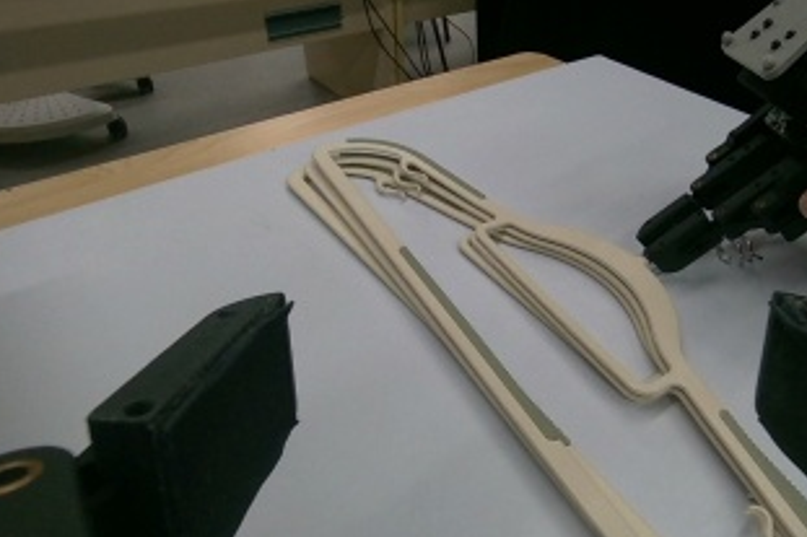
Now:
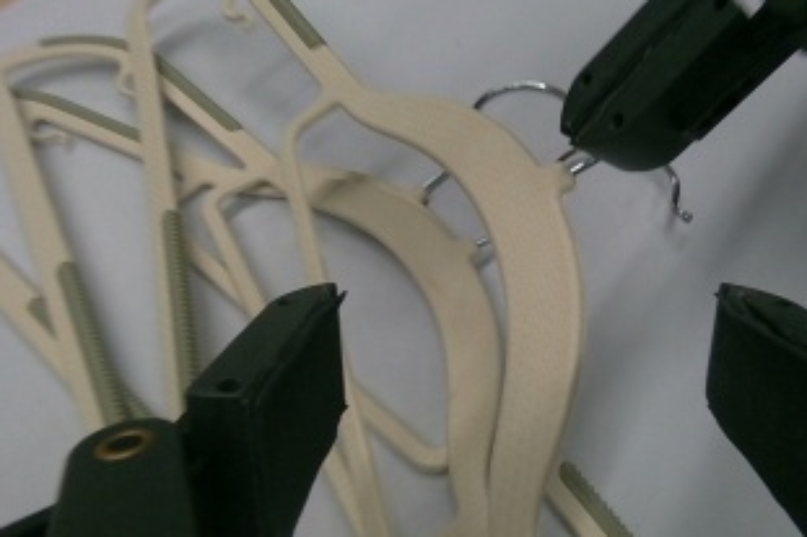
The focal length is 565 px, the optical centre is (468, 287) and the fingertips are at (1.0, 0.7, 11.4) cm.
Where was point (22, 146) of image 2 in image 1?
[348, 188]
